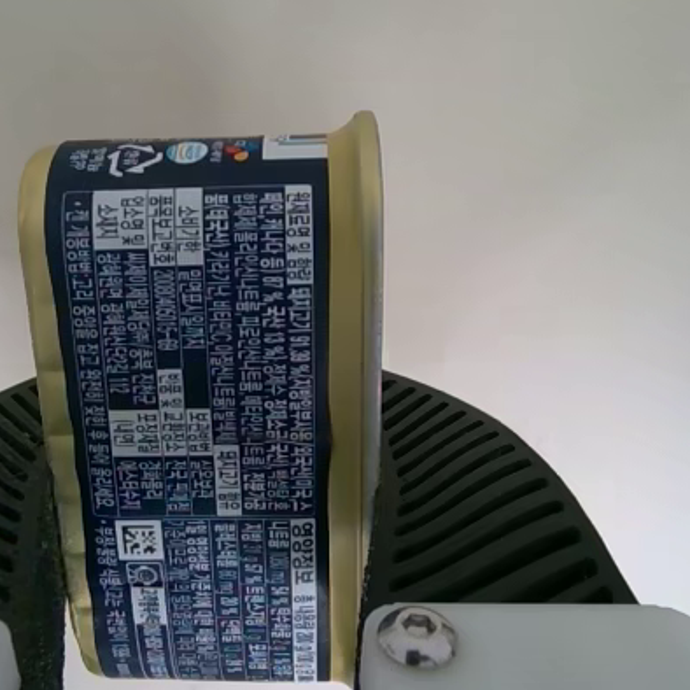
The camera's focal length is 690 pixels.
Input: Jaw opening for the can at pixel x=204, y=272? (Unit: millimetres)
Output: roughly 45 millimetres
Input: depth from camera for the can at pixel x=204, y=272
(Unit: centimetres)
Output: roughly 8.7 centimetres
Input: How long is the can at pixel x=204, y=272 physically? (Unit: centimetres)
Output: roughly 7.8 centimetres
